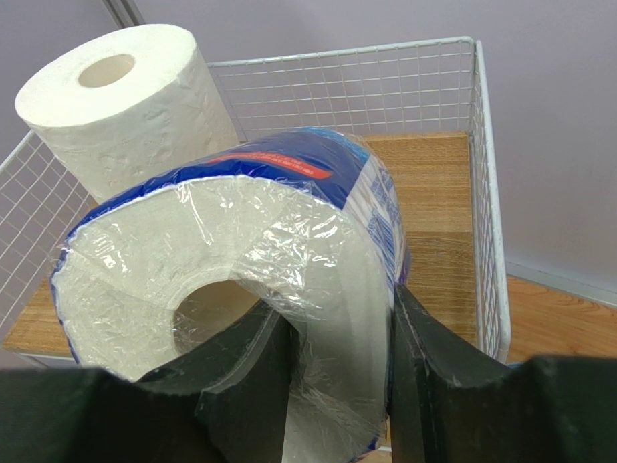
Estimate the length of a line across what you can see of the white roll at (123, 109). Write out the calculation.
True span ≈ 10.0 cm
Edges: (45, 143), (210, 73)
Apparent span = √((210 - 45)² + (143 - 73)²) = 179 px
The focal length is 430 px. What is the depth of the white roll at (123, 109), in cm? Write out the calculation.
Distance from the camera = focal length · true span / apparent span = 430 · 10.0 / 179 = 24.0 cm
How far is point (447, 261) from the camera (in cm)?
25.2
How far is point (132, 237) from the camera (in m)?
0.109
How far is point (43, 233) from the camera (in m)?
0.298
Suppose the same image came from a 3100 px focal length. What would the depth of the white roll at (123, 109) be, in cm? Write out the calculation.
Distance from the camera = focal length · true span / apparent span = 3100 · 10.0 / 179 = 173.2 cm
